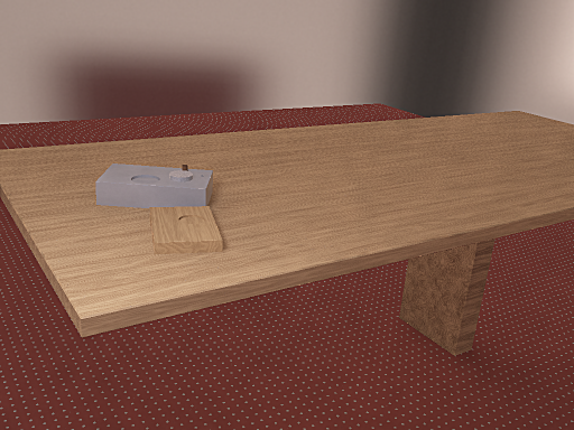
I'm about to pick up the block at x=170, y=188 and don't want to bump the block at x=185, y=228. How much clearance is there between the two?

~2.1 centimeters

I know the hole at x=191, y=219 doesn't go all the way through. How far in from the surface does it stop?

~0.4 centimeters

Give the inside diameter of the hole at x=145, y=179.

~5.2 centimeters

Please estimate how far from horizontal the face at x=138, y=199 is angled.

~90 deg

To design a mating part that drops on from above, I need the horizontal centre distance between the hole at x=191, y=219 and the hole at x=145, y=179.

~15.9 centimeters

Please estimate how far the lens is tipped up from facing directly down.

~69 deg

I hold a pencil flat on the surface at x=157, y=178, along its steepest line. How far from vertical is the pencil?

~83 deg

